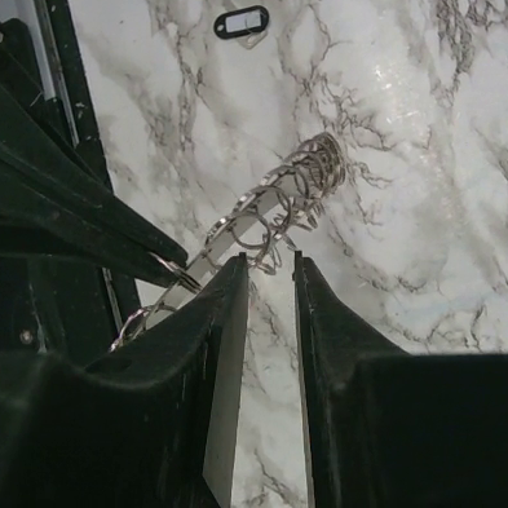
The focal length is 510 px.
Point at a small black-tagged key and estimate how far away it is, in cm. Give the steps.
Pixel: (243, 22)
Edges: (215, 29), (269, 16)
Size in pixels = sqrt((269 - 215)^2 + (29 - 16)^2) = 56 px
Physical size ≈ 4.7 cm
Depth = focal length * physical size / size in pixels = 510 * 4.7 / 56 = 42.8 cm
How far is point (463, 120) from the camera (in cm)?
36.5
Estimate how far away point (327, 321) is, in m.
0.096
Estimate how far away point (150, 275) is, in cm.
14.4
